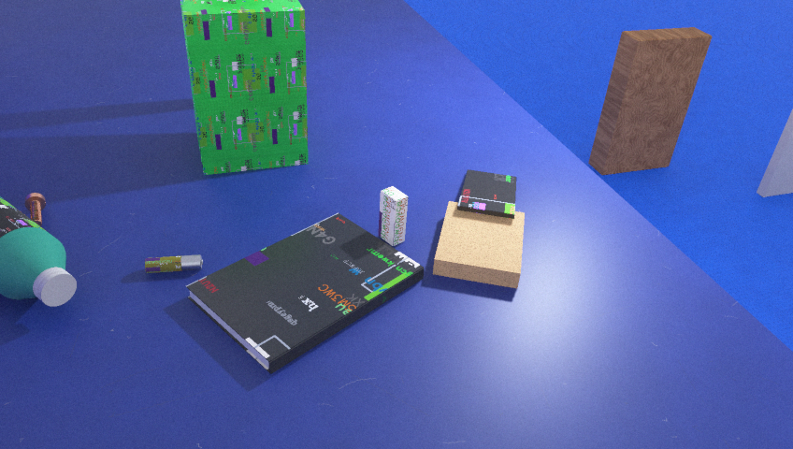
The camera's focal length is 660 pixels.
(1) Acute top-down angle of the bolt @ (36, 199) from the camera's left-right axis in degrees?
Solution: 64°
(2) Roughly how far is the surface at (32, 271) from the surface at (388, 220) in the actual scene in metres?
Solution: 0.320 meters
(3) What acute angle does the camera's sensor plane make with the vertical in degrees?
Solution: 35°
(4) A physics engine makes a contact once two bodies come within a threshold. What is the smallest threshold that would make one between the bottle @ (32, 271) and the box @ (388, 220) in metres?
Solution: 0.285 meters
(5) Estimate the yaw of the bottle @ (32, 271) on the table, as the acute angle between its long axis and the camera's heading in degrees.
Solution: 54°
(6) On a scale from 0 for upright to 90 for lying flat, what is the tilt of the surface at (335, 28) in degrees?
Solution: 90°
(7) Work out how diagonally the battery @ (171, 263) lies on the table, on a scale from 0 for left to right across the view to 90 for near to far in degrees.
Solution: 11°
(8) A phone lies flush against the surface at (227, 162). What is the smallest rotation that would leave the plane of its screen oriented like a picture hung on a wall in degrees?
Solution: 0°
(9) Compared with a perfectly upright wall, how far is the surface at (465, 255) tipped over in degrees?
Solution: 90°
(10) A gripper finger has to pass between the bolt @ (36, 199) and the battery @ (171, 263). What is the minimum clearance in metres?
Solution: 0.129 meters
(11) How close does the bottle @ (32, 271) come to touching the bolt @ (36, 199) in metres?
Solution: 0.016 meters
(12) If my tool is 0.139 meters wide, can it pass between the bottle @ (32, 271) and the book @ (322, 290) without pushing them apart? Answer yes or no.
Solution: no
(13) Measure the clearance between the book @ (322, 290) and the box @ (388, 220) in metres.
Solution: 0.014 meters
